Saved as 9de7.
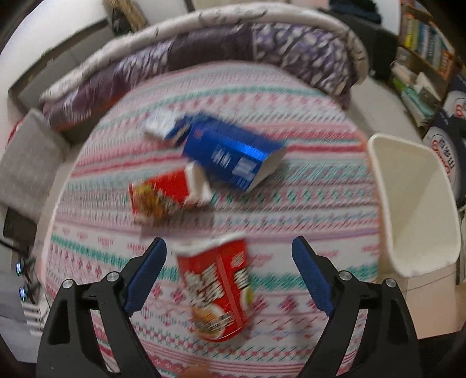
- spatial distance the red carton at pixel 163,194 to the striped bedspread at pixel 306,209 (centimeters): 15.5
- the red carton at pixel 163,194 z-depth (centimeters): 18.2
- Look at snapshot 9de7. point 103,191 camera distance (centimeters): 26.1
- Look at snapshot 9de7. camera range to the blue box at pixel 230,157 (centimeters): 19.0
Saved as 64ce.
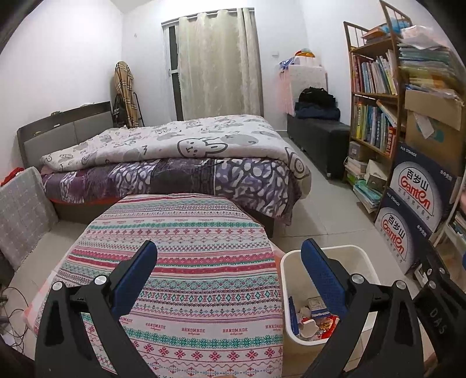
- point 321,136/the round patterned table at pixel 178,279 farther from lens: point 321,136
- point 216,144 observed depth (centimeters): 69.8
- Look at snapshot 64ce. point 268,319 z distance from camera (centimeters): 24.9
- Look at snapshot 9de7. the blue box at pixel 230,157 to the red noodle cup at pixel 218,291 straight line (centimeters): 13.2
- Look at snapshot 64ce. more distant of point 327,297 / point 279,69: point 279,69
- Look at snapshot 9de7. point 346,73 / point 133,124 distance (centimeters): 56.2
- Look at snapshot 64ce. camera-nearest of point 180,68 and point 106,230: point 106,230
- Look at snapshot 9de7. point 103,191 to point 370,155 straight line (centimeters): 43.9
